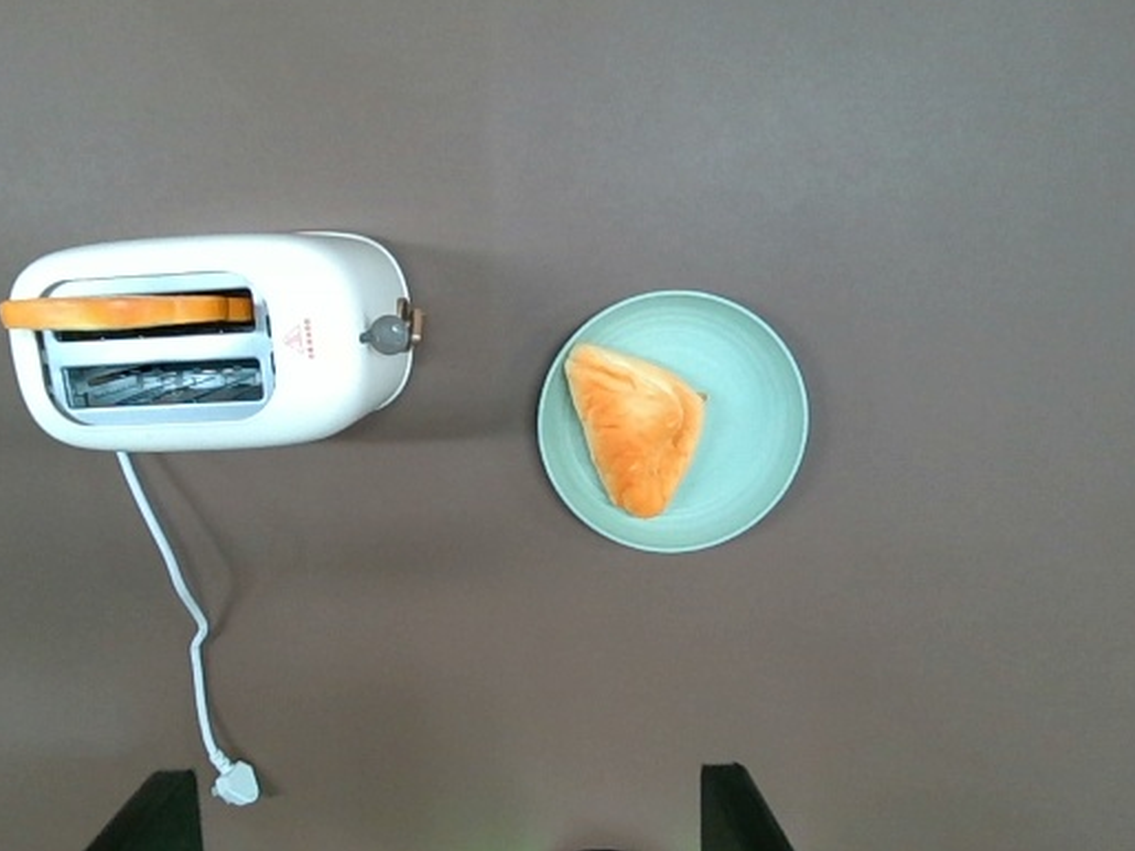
Operator: would the pale green plate be more than 30 centimetres across
A: Yes
B: No
Robot: B
Operator: What's the distance to the pale green plate from the camera position?
A: 63 centimetres
B: 29 centimetres
Robot: A
